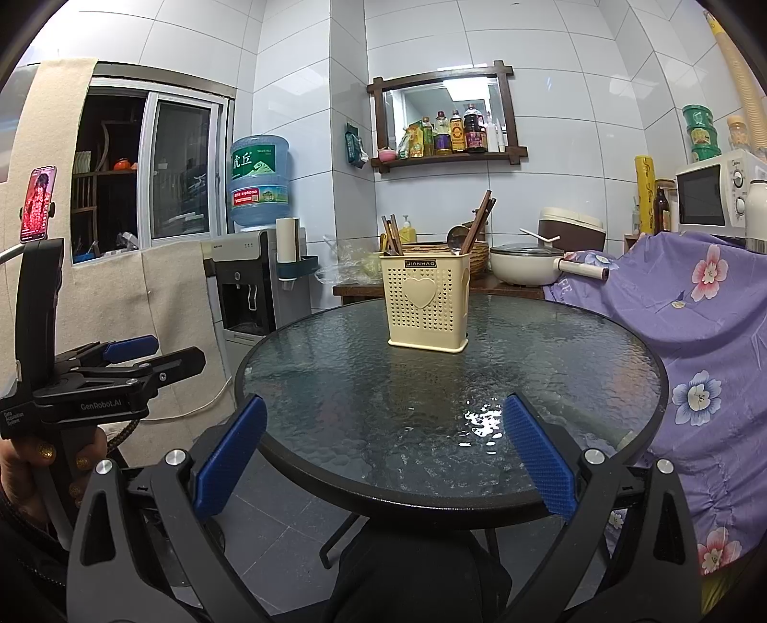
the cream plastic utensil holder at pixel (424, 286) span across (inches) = 5.4
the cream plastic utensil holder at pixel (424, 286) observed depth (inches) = 18.1
